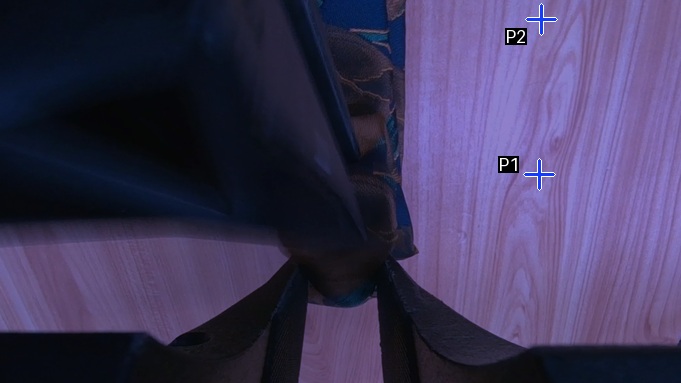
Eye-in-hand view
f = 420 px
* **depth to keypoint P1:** 15.7cm
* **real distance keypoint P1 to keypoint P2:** 5.4cm
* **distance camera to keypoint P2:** 13.6cm
